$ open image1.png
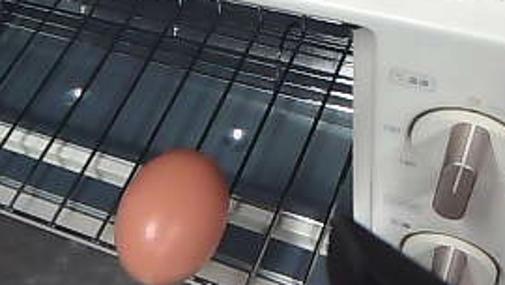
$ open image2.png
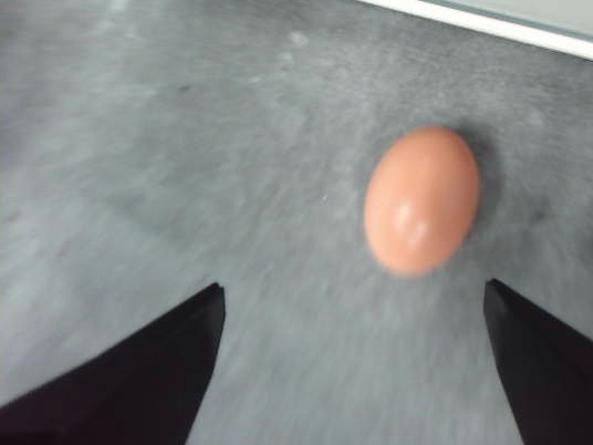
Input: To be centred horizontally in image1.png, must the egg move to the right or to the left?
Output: right
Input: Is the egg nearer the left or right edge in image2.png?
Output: right
